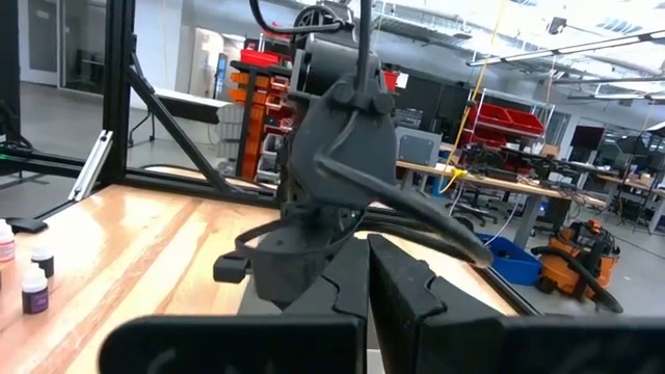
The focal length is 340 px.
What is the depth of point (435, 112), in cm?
471.9
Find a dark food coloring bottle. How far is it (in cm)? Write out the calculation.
Pixel: (35, 284)
Opposite edges: (35, 263), (35, 313)
Size in pixels = 313 - 263 = 50 px
Actual size ≈ 4.8 cm
Distance from the camera = focal length * actual size / size in pixels = 340 * 4.8 / 50 = 32.6 cm
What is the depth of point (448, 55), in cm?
501.1
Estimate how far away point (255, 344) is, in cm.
3.6
